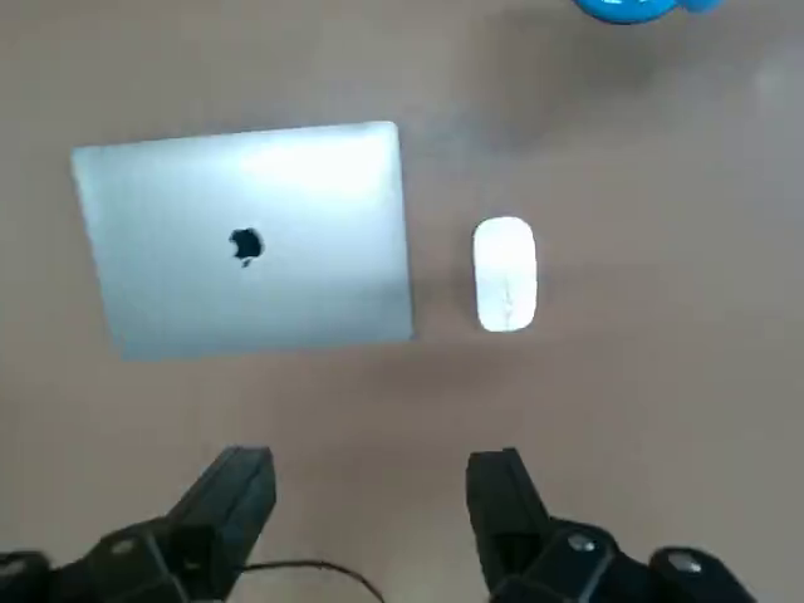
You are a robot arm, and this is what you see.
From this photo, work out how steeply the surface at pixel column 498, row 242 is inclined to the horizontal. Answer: 6 deg
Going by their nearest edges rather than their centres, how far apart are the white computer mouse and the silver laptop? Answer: 6.3 cm
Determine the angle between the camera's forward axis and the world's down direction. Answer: 12 deg
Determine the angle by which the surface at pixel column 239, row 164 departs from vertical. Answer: 89 deg
